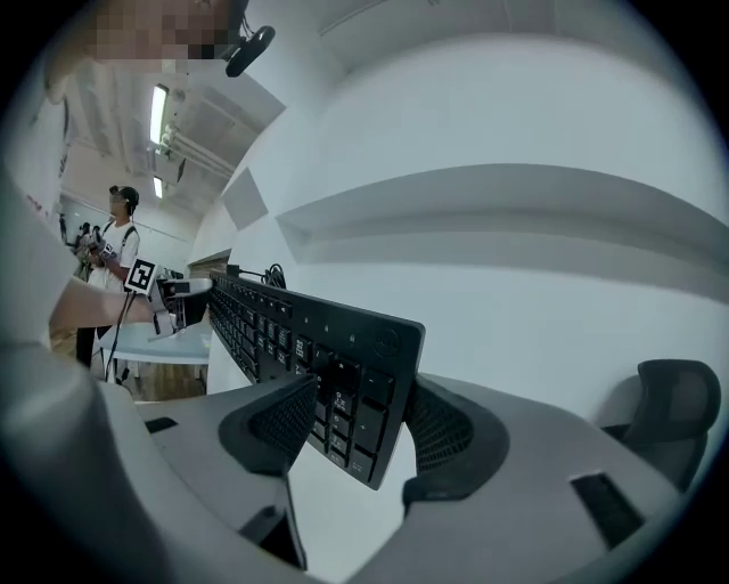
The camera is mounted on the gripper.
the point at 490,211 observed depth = 0.361 m.
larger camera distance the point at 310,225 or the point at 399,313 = The point at 310,225.
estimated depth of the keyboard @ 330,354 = 0.103 m.
